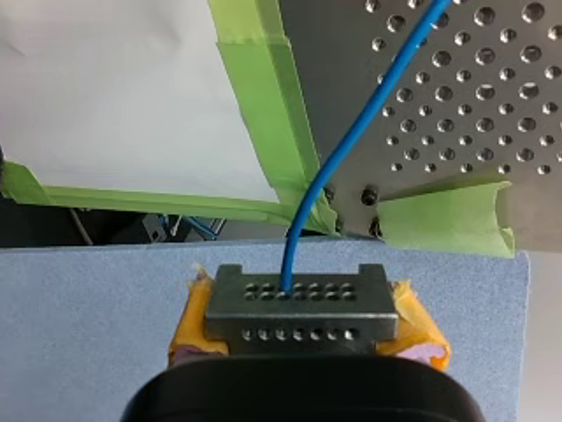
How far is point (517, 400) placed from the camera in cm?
44.8

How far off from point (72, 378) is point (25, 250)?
18.3cm

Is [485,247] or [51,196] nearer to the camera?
[485,247]

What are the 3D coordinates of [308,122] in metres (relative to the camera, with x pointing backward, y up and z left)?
(-0.322, 0.054, -0.017)

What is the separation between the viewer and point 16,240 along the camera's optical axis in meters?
0.733

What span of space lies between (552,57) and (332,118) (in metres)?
0.118

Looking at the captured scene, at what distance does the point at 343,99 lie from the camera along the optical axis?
301 millimetres

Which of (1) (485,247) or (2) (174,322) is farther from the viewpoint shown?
(2) (174,322)

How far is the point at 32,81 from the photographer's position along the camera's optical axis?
15.67 inches

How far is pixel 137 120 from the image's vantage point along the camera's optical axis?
37.8 centimetres

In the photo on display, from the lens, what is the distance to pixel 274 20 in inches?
10.99

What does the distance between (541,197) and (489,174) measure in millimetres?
33

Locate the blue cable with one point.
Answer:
[352,132]

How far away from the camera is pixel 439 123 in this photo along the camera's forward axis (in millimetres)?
292

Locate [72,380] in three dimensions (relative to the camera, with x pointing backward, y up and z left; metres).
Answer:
(-0.571, -0.183, 0.224)

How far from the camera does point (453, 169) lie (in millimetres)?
309

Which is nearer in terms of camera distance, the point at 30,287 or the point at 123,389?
the point at 30,287

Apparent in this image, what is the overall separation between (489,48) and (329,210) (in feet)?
0.498
